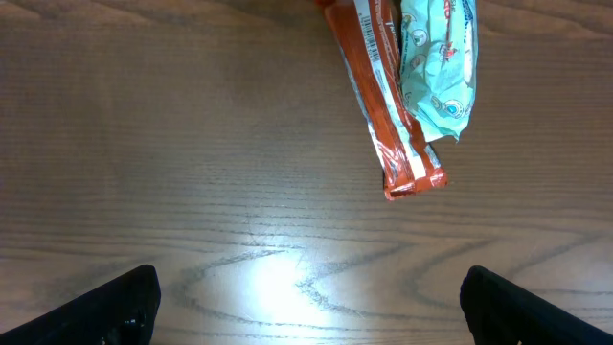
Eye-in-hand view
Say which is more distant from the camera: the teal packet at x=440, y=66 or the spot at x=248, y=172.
That's the spot at x=248, y=172.
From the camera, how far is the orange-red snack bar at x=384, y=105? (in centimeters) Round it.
The orange-red snack bar at x=384, y=105 sits about 23 cm away.
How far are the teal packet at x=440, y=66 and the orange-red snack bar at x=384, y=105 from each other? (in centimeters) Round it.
It comes to 4 cm.
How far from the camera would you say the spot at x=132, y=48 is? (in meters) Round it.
About 0.22 m.
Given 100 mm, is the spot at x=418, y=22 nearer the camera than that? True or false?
false
